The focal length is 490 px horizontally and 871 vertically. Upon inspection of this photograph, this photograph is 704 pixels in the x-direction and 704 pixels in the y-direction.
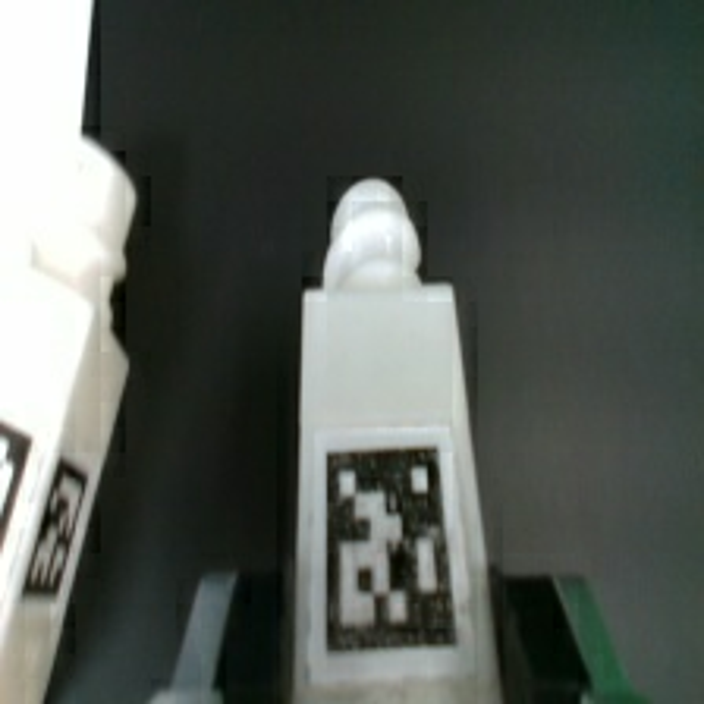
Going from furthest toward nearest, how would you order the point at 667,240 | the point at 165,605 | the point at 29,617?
the point at 667,240 → the point at 165,605 → the point at 29,617

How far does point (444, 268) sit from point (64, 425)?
115 mm

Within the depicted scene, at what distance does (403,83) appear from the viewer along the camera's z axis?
18.3cm

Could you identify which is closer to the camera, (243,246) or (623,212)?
(243,246)

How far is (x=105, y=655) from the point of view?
133 mm

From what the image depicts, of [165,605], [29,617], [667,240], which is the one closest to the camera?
[29,617]

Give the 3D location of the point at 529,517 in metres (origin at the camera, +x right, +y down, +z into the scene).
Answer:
(0.055, 0.031, 0.159)

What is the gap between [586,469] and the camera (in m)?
0.16

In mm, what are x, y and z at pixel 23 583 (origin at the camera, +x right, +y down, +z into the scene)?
(-75, 30, 111)

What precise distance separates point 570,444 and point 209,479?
0.12 meters

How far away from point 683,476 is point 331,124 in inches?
5.43

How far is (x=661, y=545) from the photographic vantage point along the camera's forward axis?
163 mm

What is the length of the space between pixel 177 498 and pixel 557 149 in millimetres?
150

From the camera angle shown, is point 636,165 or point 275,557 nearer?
point 275,557

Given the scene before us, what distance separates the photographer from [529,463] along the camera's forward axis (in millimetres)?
162

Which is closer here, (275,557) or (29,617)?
(29,617)

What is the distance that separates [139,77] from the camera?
0.17 meters

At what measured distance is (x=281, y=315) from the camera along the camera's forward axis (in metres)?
0.16

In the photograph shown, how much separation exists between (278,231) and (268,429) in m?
0.04

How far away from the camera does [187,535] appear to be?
142 millimetres

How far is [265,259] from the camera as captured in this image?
0.530ft

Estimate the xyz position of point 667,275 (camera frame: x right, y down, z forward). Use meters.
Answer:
(0.114, -0.015, 0.183)

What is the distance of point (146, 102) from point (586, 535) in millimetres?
164
